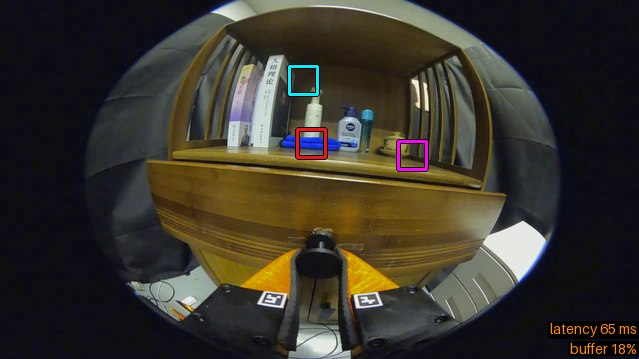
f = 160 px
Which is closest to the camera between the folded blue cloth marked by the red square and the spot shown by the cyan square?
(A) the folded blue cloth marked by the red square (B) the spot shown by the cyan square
(A)
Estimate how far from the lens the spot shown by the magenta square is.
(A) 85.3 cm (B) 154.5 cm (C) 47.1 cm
(C)
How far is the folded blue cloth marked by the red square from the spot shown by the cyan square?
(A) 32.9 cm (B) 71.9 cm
(A)
